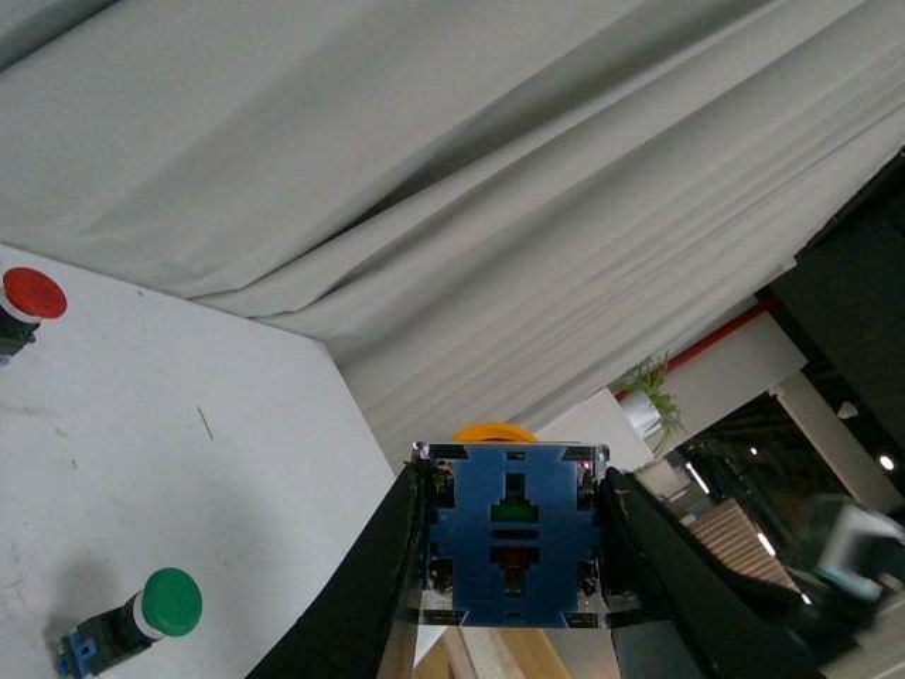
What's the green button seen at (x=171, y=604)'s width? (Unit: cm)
3.2 cm
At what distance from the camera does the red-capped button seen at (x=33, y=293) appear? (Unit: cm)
34.9 cm
